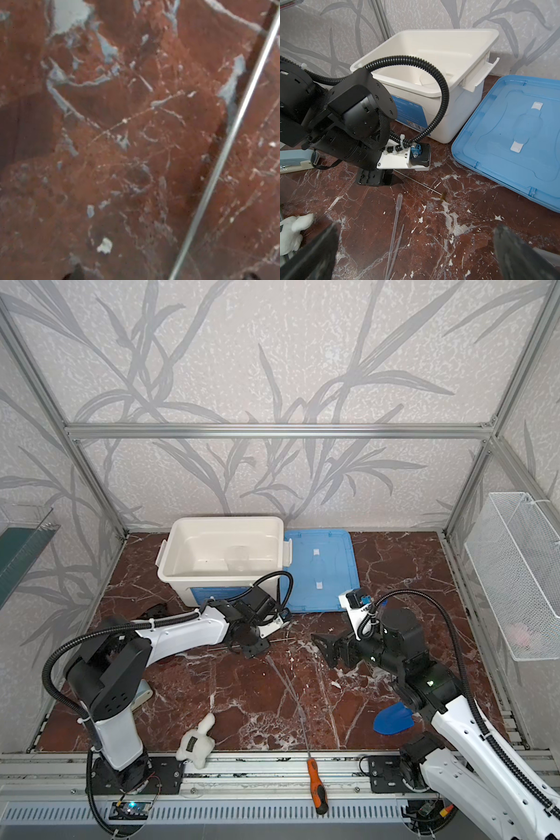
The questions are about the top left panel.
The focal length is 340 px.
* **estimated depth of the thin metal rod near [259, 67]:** 0.087 metres.
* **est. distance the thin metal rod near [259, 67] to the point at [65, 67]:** 0.060 metres.
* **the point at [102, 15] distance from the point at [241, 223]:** 0.073 metres.
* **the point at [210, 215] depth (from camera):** 0.108 metres.
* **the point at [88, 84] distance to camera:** 0.107 metres.
